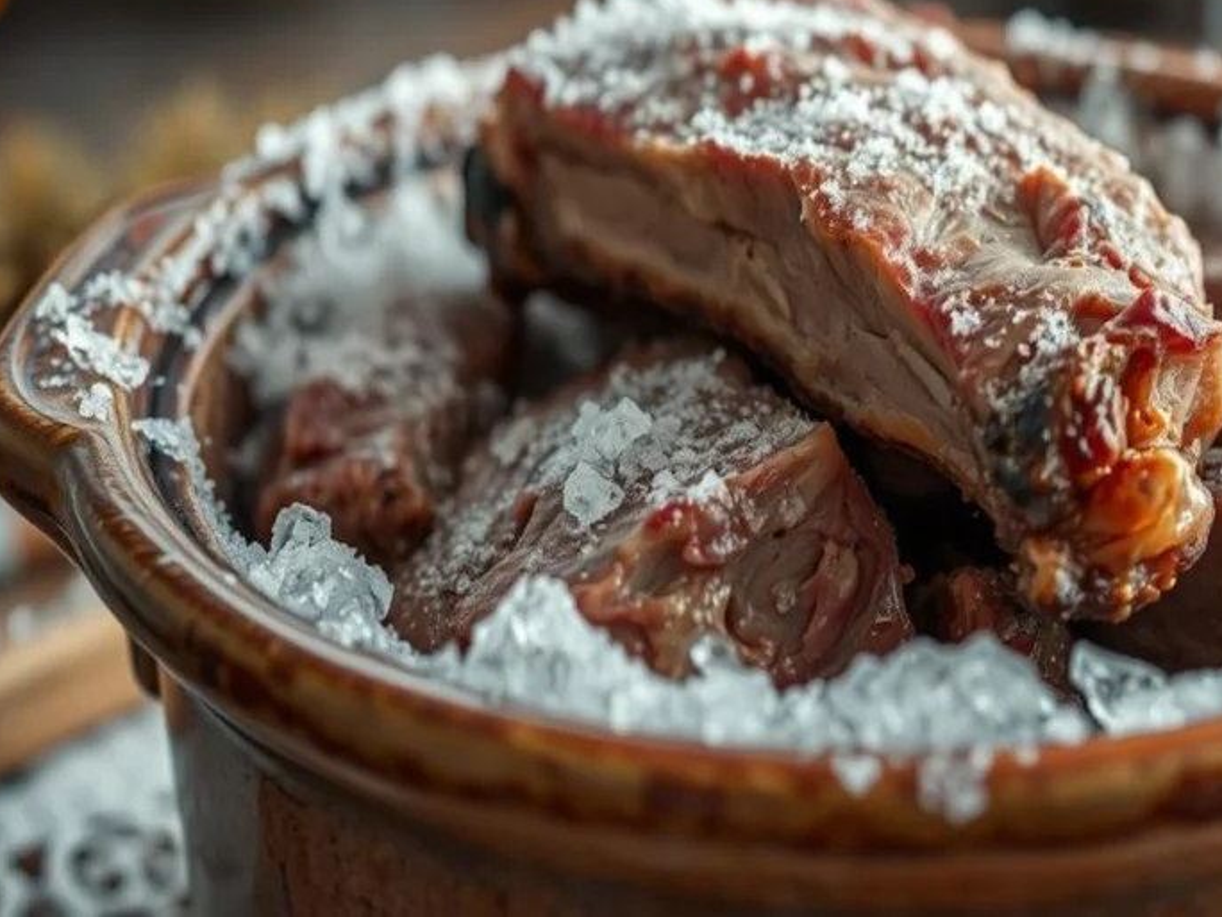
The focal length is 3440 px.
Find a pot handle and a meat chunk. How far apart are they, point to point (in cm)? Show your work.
Pot handle: at (49, 383), depth ≈ 49.5 cm
Meat chunk: at (879, 252), depth ≈ 46.4 cm
Offset in the image plane ≈ 12.1 cm
Depth offset = 49.5 − 46.4 = 3.1 cm
Total distance = √(offset in the image plane² + depth offset²) = √(12.1² + 3.1²) = 12.5 cm
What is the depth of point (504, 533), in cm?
49.2
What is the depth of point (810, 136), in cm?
49.2
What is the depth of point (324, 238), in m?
0.572
